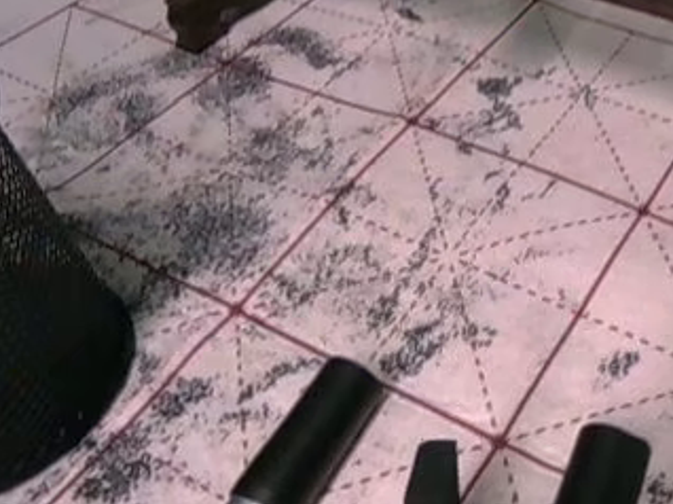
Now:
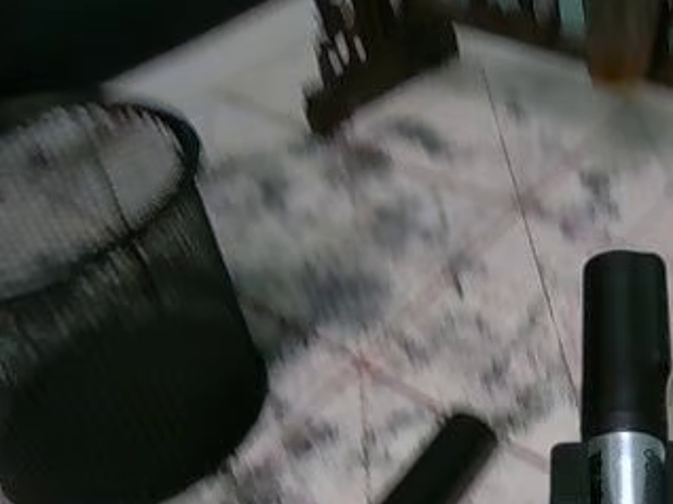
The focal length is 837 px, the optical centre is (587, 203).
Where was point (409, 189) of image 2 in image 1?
[290, 108]
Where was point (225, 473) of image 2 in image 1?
[89, 446]
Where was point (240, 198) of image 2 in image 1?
[99, 127]
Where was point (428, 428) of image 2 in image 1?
[311, 376]
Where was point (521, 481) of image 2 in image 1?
[411, 430]
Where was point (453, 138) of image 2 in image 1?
[340, 47]
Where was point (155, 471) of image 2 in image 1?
out of view
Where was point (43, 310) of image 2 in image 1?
out of view
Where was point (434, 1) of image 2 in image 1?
out of view
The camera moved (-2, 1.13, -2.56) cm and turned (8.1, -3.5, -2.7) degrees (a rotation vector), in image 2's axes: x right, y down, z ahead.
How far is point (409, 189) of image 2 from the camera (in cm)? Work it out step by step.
Same point in image 1: (290, 108)
Lens distortion: small
Corrected for the turn = (290, 108) rotated by (-8.1, 3.5, 2.7) degrees = (350, 215)
Disparity in x = 350 - 409 = -59 px
Pixels from centre = 350 - 587 = -237 px
Depth = (focal length × move right - pixels from centre × move ahead) / disparity = (837 × (-2) - (-237) × (-2.56)) / (-59) = (-1674 - 606.72) / (-59) = -2280.72 / (-59) = 38.7 cm
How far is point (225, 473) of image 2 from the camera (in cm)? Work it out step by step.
Same point in image 1: (89, 446)
Lens distortion: too large to triangulate
Depth ≈ 26.2 cm
